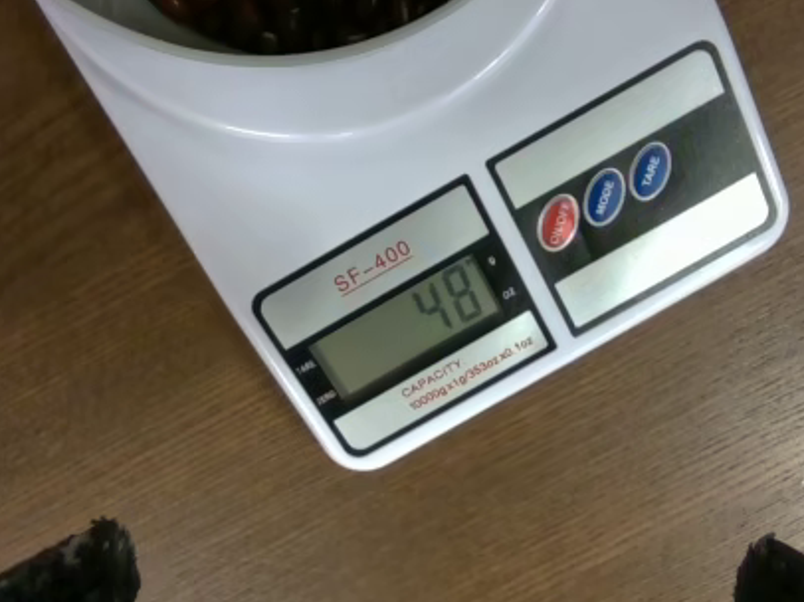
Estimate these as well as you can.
How far must I translate sideways so my jaws align with the scale near column 462, row 189? Right by 0.4 centimetres.
how far up or down should you move the gripper, in its own frame, to line up on the scale near column 462, row 189? Up by 3.3 centimetres.
How far must the end effector move forward until its tips are level with the display near column 444, row 303? 9.5 centimetres.
